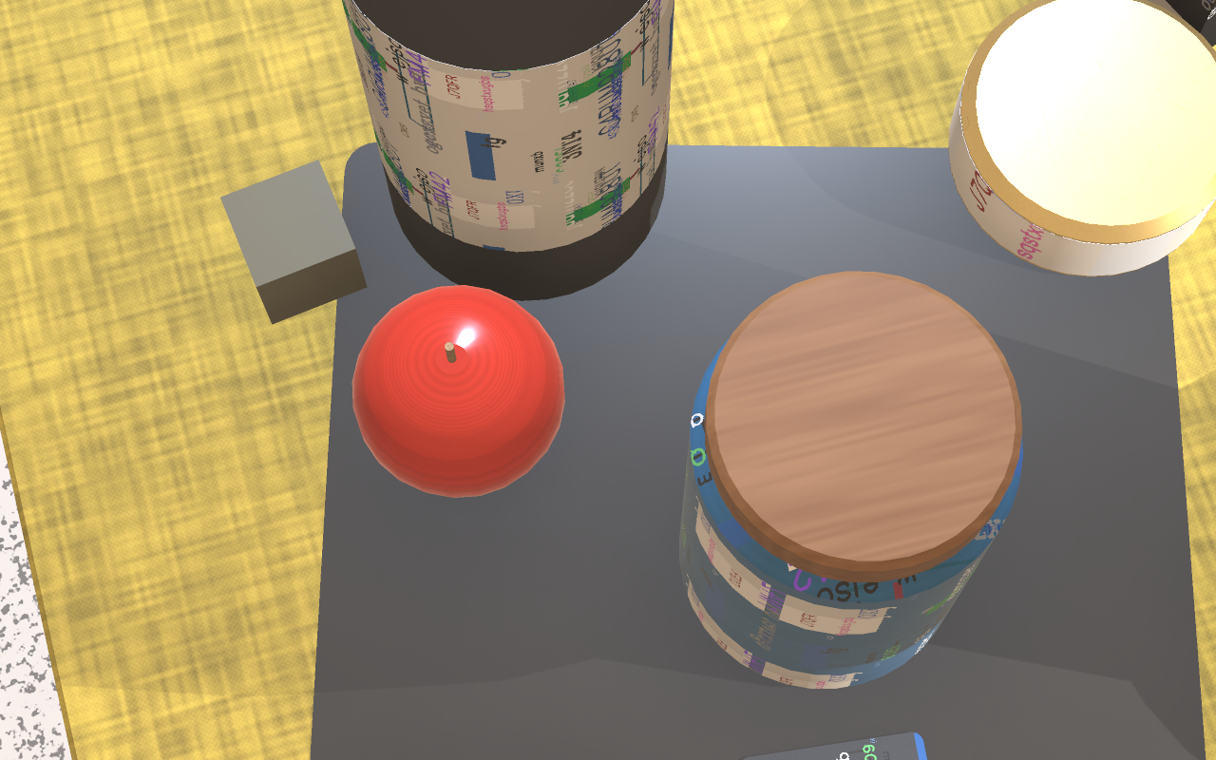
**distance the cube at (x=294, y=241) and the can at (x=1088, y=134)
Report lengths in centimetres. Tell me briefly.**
Roughly 24.0 cm.

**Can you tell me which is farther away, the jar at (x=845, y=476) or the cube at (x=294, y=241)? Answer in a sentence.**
The cube is more distant.

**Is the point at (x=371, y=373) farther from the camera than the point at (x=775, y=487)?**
Yep.

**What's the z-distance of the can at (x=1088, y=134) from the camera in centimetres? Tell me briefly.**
Approximately 65.8 cm.

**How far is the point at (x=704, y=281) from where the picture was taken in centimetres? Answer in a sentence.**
The camera is 68.1 cm from the point at (x=704, y=281).

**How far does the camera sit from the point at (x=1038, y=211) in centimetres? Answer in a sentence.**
The camera is 65.1 cm from the point at (x=1038, y=211).

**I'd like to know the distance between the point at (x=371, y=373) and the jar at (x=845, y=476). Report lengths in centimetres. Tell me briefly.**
Best guess: 16.1 cm.

